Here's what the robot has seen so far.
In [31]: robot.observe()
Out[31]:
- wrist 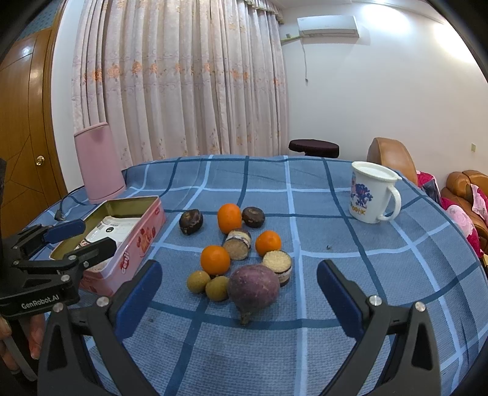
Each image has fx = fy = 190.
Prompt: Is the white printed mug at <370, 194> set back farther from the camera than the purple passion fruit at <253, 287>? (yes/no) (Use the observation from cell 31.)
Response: Yes.

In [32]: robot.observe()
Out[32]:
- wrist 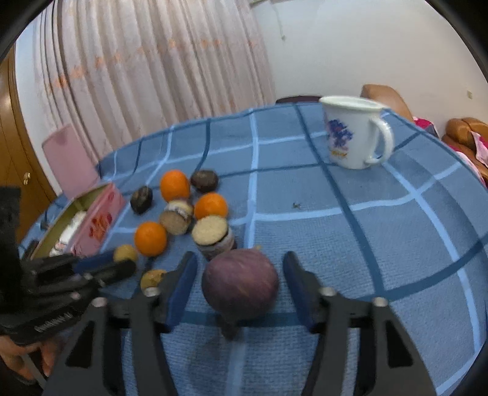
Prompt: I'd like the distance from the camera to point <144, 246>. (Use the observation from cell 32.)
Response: Roughly 16.9 cm.

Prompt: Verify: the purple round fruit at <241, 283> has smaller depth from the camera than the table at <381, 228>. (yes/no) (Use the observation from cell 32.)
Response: Yes.

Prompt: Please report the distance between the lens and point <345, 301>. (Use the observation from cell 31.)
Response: About 7.0 cm from the camera.

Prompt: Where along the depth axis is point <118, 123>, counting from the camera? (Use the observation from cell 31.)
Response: Around 89.0 cm.

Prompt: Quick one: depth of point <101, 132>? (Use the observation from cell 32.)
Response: About 85.1 cm from the camera.

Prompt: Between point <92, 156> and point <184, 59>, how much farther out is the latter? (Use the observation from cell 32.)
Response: 27.5 cm more distance.

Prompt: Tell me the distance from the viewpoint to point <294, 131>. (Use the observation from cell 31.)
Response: Estimated at 242.7 cm.

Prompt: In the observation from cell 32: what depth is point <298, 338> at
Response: Close to 9.5 cm.

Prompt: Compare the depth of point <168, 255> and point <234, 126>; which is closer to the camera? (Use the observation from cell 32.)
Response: It looks like point <168, 255> is nearer.

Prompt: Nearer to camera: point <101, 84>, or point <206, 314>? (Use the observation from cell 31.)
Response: It looks like point <206, 314> is nearer.

